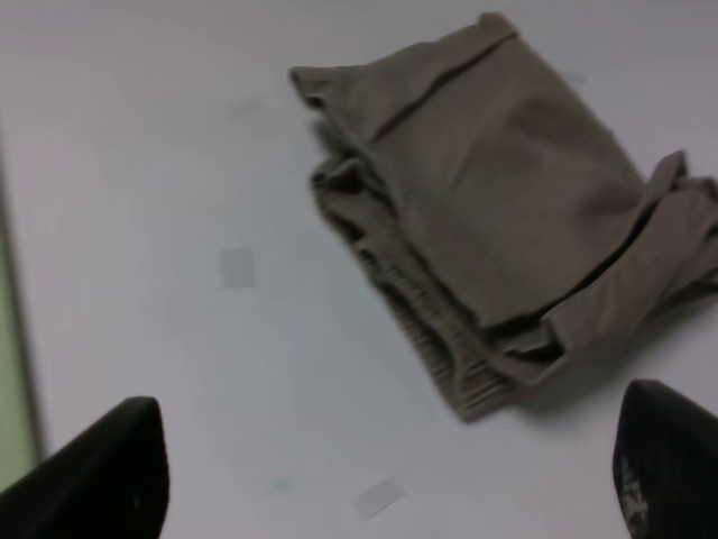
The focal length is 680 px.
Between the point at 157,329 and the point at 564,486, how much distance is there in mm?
248

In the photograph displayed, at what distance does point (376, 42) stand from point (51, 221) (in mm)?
286

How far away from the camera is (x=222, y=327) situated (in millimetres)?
396

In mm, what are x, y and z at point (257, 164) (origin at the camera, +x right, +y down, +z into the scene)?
(-68, -69, 460)

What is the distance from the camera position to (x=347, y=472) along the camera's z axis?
36.9 centimetres

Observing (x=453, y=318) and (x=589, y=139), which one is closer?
(x=453, y=318)

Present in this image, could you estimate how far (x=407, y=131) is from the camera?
470 millimetres

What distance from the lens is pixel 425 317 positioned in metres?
0.380

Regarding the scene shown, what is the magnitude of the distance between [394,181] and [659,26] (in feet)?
1.269

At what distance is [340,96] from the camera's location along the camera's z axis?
18.63 inches

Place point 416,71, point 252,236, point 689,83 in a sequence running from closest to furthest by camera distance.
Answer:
point 252,236
point 416,71
point 689,83

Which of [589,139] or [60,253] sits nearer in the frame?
[60,253]

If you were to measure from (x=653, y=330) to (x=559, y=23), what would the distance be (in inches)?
11.69

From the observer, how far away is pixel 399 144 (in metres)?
0.462

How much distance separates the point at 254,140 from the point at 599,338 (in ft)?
0.859

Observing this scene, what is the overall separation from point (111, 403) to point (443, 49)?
34.3 cm

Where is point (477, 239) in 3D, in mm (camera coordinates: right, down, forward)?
(72, -16, 415)

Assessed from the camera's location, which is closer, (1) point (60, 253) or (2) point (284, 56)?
(1) point (60, 253)

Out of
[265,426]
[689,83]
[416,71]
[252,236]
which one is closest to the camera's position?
[265,426]

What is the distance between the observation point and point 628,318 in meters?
0.349

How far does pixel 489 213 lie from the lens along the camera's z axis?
0.435m

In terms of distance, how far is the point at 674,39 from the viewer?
0.631 meters

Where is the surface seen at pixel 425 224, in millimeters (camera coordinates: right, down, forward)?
(39, -24, 389)
